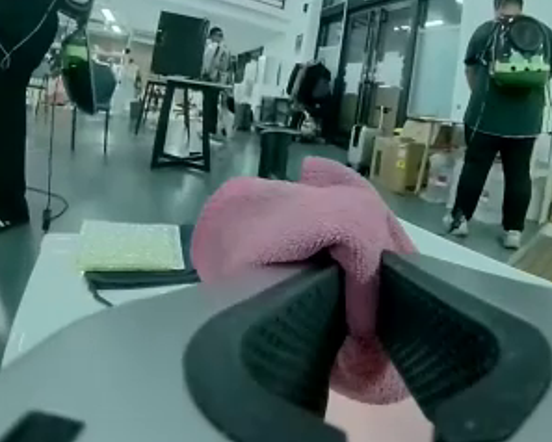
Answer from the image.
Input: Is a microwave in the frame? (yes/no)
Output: no
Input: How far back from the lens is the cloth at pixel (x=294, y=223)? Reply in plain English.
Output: It's roughly 0.10 m from the lens.
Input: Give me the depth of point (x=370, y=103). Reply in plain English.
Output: Looks like 3.86 m.
